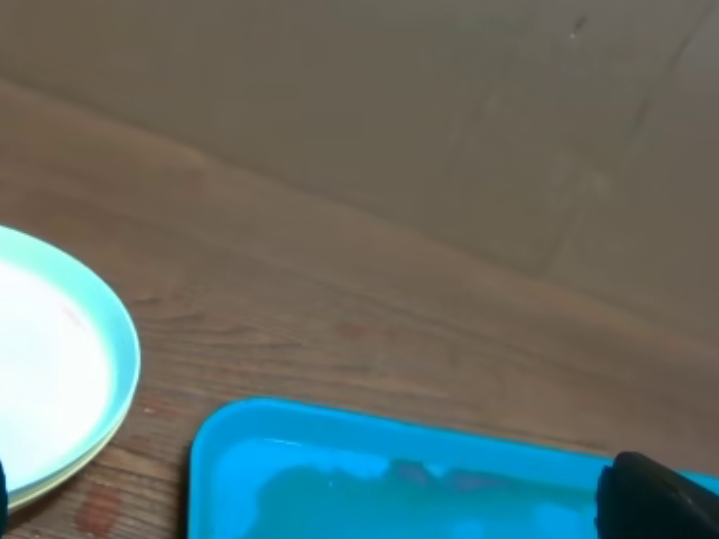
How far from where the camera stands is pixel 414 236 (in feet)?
2.08

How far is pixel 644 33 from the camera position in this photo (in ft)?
1.84

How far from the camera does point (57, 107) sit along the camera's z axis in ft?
1.77

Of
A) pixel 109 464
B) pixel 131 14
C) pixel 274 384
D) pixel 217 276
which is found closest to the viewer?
pixel 109 464

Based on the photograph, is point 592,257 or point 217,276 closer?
point 217,276

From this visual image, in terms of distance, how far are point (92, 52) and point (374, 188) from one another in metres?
0.30

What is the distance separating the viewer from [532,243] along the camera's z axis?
65.9cm

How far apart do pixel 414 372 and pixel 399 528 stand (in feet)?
0.44

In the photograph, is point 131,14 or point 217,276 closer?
point 217,276

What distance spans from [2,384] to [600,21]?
54.1 cm

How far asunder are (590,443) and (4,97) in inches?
21.81

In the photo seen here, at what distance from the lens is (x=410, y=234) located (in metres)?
0.63

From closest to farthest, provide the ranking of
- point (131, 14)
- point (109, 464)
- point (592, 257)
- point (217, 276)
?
point (109, 464) < point (217, 276) < point (131, 14) < point (592, 257)

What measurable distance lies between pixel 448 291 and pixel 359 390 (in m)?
0.20

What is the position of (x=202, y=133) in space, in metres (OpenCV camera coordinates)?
(-0.154, -0.132, 0.587)

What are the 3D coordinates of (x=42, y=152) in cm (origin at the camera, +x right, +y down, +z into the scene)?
(-25.2, -9.3, 46.7)

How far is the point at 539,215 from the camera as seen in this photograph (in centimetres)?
64.4

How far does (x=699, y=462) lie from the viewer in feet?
1.64

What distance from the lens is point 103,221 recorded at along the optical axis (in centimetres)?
42.3

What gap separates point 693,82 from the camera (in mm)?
584

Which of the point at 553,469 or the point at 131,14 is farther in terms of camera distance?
the point at 131,14

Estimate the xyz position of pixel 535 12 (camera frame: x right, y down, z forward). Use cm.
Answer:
(15.2, -22.4, 54.7)

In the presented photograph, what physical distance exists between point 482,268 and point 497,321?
96 mm
